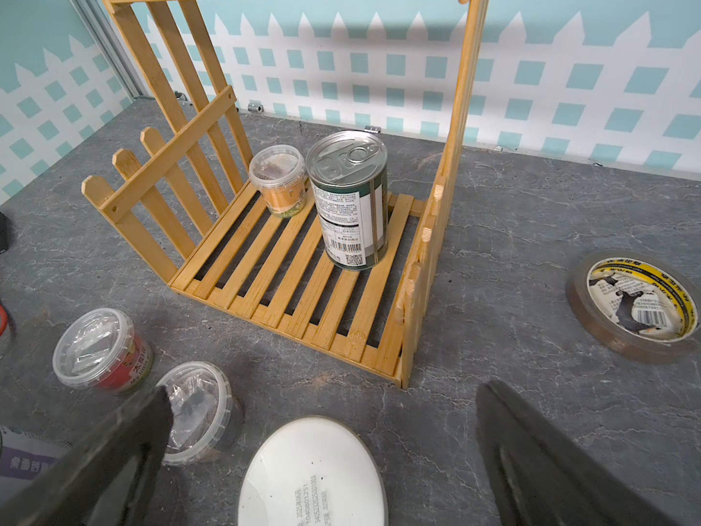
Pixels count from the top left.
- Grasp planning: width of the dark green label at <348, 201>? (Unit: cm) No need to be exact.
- 7 cm
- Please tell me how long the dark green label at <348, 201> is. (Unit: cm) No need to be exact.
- 14 cm
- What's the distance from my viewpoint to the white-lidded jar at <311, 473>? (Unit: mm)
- 194 mm
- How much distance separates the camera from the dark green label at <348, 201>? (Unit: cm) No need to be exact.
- 30 cm
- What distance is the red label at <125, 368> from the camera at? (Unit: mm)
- 323 mm
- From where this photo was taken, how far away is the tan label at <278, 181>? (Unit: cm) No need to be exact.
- 39 cm
